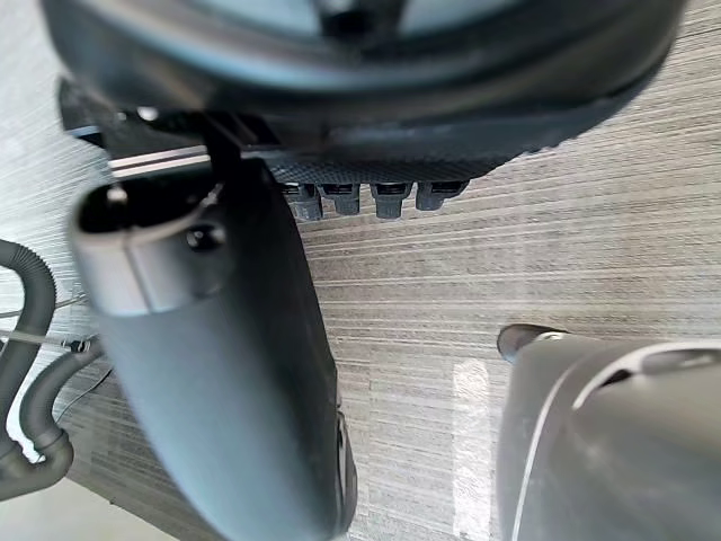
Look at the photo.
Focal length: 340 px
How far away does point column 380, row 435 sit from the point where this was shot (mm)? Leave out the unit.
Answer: 660
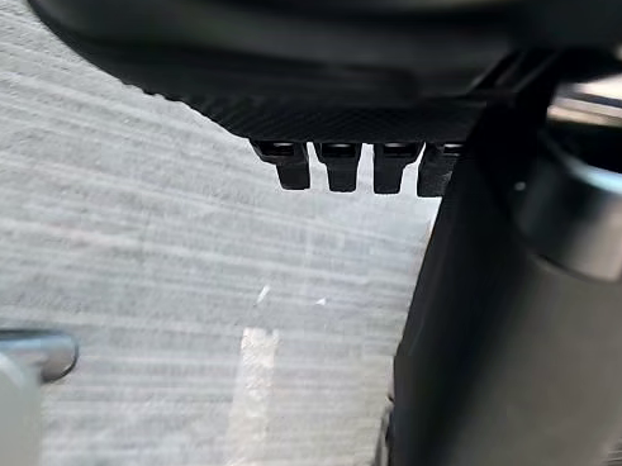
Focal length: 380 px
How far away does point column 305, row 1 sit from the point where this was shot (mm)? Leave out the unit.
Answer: 42
